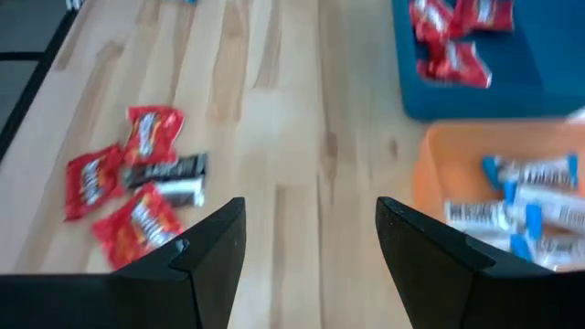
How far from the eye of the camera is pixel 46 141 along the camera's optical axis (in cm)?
34.8

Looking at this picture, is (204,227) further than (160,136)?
No

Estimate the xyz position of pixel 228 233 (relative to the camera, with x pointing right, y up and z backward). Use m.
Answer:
(-0.016, -0.019, -0.078)

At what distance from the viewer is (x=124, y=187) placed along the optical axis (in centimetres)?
30.3

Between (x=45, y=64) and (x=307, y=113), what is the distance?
375mm

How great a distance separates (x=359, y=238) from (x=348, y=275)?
0.035 metres

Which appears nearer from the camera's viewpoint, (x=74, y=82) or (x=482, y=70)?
(x=482, y=70)

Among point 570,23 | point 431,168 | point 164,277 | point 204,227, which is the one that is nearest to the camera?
point 164,277

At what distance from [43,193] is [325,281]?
311 millimetres

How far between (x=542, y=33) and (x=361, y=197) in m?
0.313

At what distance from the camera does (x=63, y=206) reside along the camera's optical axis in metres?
0.309

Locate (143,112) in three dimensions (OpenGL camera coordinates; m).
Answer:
(-0.170, 0.057, -0.341)

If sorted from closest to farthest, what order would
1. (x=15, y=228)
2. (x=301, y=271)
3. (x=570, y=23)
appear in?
1. (x=301, y=271)
2. (x=15, y=228)
3. (x=570, y=23)

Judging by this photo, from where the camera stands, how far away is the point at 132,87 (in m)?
0.381

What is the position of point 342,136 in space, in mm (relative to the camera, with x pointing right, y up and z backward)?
(57, 29, -331)

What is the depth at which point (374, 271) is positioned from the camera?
265 mm

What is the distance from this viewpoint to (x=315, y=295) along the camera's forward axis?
0.259 metres

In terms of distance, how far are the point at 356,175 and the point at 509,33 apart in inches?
11.73

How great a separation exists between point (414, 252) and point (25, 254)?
0.365 meters

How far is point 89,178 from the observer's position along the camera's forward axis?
307 millimetres

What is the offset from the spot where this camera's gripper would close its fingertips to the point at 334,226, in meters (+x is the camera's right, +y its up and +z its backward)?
(0.031, -0.042, -0.176)

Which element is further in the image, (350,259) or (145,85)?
(145,85)

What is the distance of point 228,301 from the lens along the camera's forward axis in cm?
8.2

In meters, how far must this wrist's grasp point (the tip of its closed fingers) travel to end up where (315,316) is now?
0.181

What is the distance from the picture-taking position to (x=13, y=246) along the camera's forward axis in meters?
0.292

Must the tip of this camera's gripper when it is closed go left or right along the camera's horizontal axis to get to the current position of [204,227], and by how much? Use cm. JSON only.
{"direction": "left", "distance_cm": 3.3}

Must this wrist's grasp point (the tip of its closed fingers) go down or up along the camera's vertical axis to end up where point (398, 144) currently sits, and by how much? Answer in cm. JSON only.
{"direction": "up", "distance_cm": 3.8}
